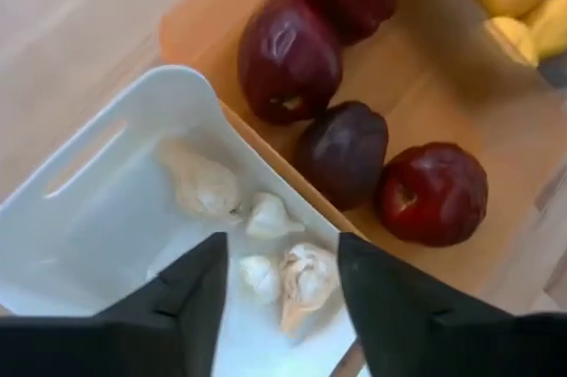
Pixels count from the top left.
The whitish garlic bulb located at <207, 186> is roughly 0.04 meters across.
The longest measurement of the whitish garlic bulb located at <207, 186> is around 0.06 meters.
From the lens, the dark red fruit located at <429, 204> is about 0.22 meters away.
